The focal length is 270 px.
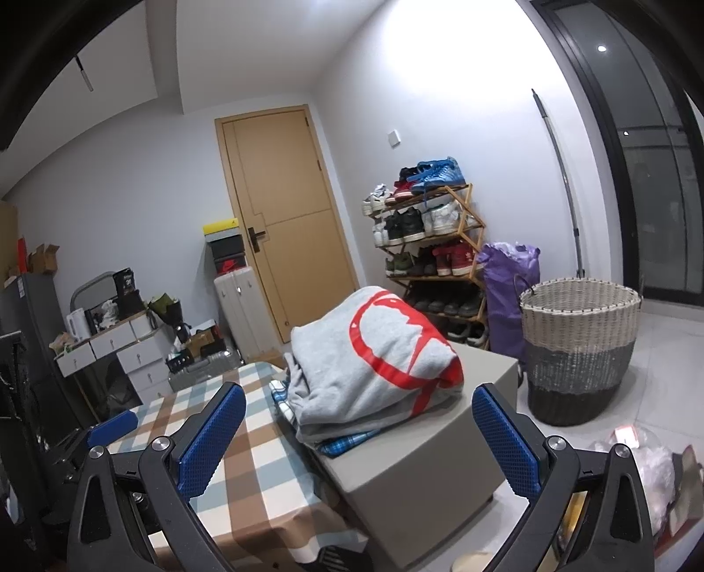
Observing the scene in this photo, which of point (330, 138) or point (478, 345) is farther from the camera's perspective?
point (330, 138)

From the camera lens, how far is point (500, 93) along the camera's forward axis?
0.785m

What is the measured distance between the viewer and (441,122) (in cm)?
114.1

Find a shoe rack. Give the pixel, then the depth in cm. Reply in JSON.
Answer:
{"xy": [427, 238], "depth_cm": 127.6}

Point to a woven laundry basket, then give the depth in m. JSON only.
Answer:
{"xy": [577, 339], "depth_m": 0.571}

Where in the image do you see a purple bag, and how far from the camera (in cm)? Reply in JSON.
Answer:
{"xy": [506, 282], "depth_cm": 96.4}

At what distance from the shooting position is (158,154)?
1510 mm

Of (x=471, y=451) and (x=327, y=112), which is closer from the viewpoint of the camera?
(x=471, y=451)

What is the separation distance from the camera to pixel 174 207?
1.676m

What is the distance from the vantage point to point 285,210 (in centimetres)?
215.3

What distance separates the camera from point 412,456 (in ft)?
0.954

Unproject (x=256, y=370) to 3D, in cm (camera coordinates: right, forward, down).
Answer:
(-32.8, 82.1, 21.7)

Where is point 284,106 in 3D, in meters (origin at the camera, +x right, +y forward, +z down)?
(-0.685, 1.976, -1.830)

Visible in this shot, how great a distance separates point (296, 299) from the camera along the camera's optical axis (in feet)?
7.594

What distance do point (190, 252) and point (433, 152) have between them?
6.078 feet

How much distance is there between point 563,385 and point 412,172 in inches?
46.22

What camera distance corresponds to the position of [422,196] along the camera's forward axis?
1168mm

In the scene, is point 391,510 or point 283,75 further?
point 283,75

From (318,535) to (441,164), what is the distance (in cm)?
136.5

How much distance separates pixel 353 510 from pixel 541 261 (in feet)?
3.861
